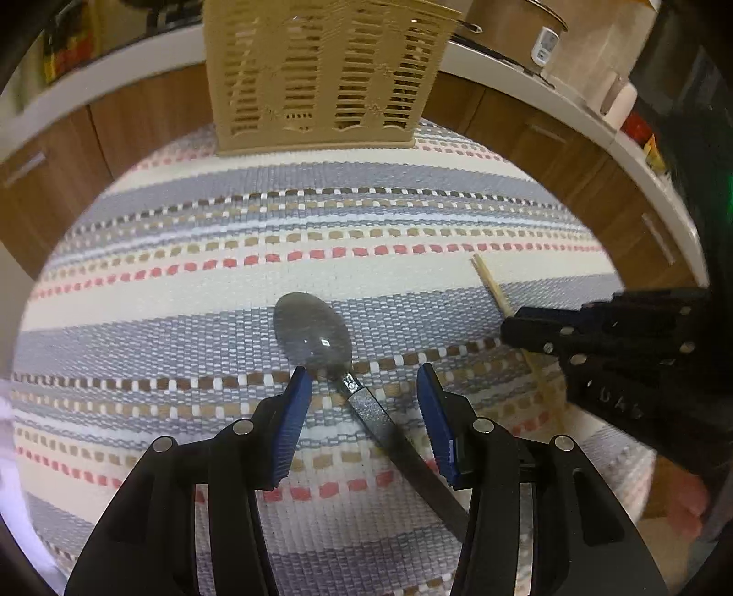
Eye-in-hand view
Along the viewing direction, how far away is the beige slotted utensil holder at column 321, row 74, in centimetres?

15.1 cm

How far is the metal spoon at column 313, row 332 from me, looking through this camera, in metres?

0.124 m

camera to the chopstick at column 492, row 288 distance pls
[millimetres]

170 mm

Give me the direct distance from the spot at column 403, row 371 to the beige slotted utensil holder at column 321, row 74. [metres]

0.206 m

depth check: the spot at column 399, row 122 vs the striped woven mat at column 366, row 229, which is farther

The spot at column 399, row 122

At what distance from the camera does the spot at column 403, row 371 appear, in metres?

0.136 m

